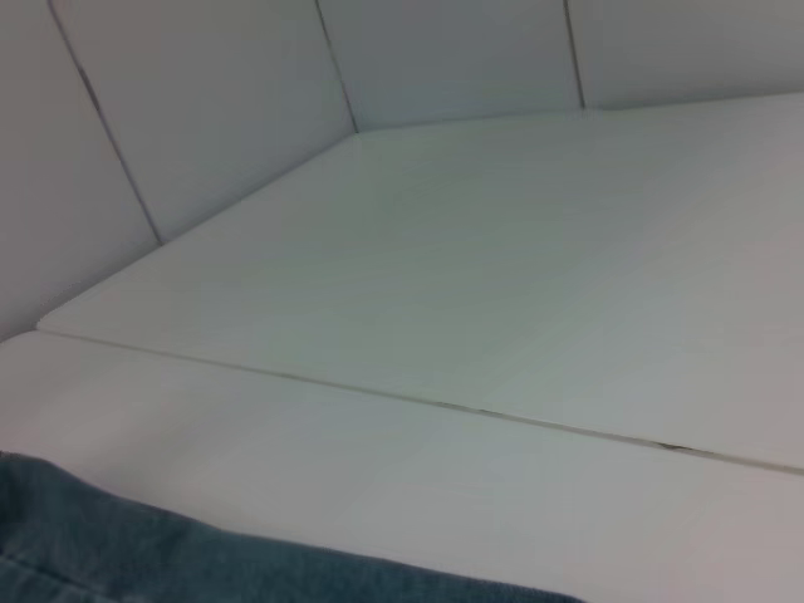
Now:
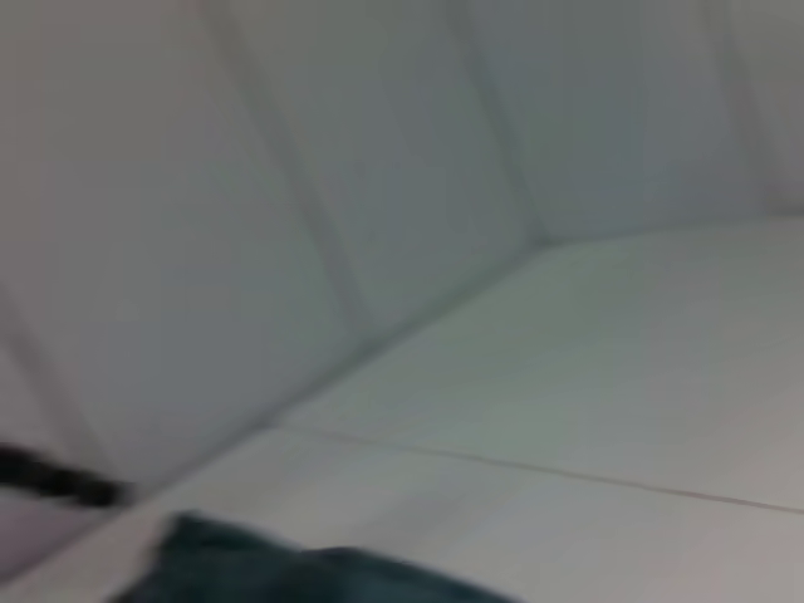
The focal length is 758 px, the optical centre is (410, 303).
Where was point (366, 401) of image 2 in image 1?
[114, 300]
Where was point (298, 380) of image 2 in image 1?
[30, 277]
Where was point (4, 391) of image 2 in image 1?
out of view
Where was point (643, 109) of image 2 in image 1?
out of view
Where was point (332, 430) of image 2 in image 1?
[70, 334]
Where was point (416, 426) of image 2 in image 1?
[166, 329]
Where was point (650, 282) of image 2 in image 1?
[422, 171]
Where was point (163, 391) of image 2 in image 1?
out of view
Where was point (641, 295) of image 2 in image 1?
[412, 186]
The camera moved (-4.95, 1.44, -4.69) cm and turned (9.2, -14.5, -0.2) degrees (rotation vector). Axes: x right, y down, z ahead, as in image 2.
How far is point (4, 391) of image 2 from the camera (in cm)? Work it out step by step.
Same point in image 1: out of view, so can't triangulate
Estimated depth ≈ 74.6 cm
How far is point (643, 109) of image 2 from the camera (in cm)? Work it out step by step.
Same point in image 1: out of view, so can't triangulate
Estimated depth ≈ 96.4 cm
